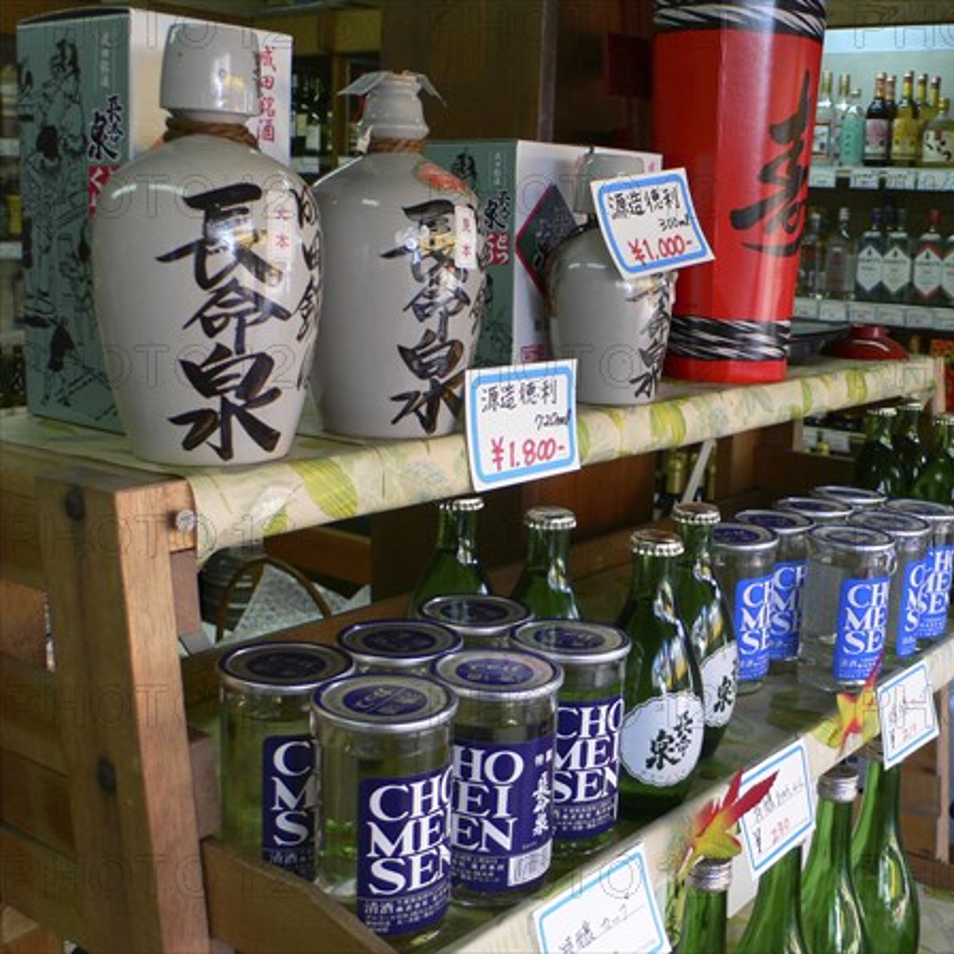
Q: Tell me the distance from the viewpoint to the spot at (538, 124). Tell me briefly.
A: The spot at (538, 124) is at a depth of 144 cm.
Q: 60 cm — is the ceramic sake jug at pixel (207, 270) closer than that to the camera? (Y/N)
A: N
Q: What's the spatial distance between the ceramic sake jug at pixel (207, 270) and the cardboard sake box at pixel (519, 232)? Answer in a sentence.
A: distance from the ceramic sake jug at pixel (207, 270) to the cardboard sake box at pixel (519, 232) is roughly 28 cm
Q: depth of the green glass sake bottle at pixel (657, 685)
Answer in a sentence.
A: The green glass sake bottle at pixel (657, 685) appears at a camera distance of 124 cm.
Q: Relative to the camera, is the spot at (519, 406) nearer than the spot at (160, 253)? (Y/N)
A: N
